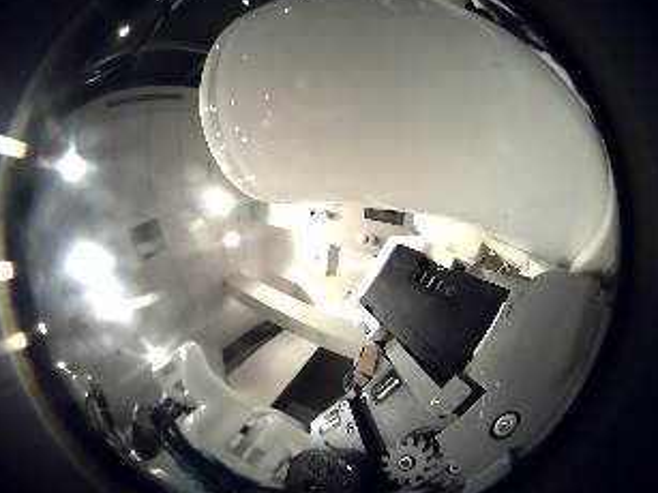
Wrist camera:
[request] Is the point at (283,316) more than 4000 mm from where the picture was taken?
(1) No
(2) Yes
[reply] 1
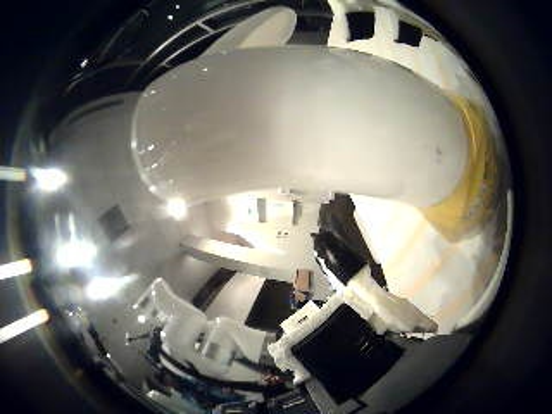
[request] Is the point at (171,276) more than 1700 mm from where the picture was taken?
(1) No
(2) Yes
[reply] 2
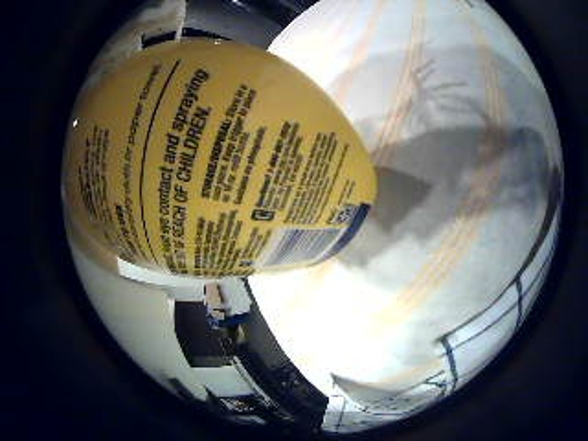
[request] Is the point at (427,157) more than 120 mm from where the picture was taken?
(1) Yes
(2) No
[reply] 2
